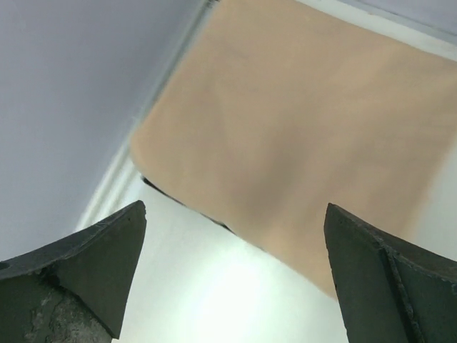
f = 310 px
> Is the beige cloth at pixel (308, 116) inside 10 centimetres of the manipulator's finger tips?
No.
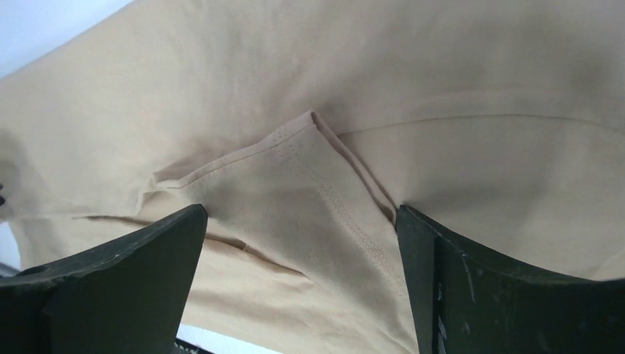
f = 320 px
> Is the beige cloth at pixel (465, 91) inside 5 centimetres of the manipulator's finger tips?
No.
